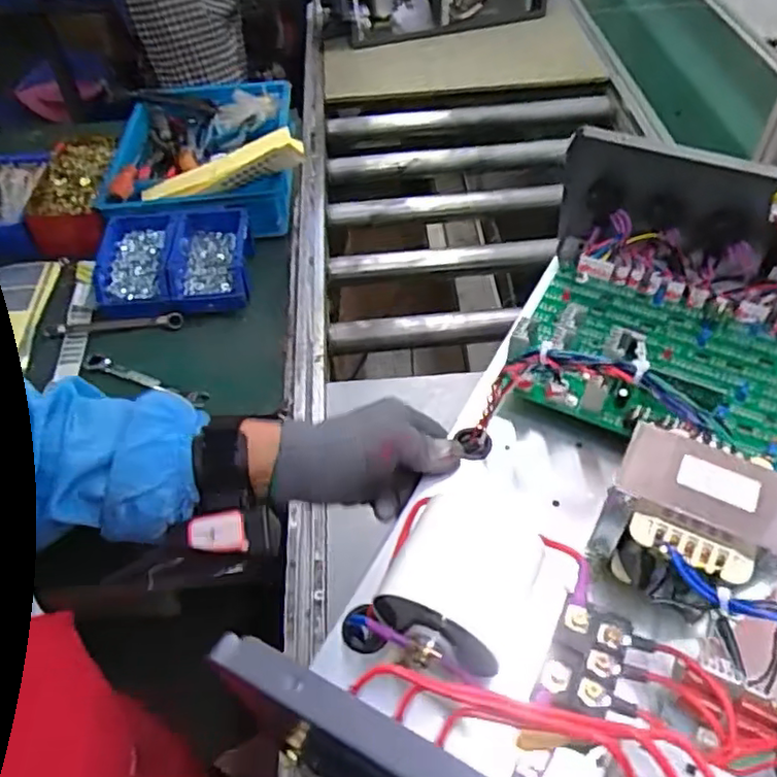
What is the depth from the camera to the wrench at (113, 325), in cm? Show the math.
Edge pixels: (45, 330), (184, 321)
Actual span parallel to the image plane: about 19.4 cm
Apparent span = sqrt((184 - 45)^2 + (330 - 321)^2) = 139 px
Focal length: about 650 px
Depth = focal length * actual span / apparent span = 650 * 19.4 / 139 = 90.7 cm
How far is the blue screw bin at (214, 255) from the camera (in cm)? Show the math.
Edge pixels: (208, 209), (208, 314)
Actual span parallel to the image plane: about 14.9 cm
Apparent span = 314 - 209 = 105 px
Depth = focal length * actual span / apparent span = 650 * 14.9 / 105 = 92.2 cm
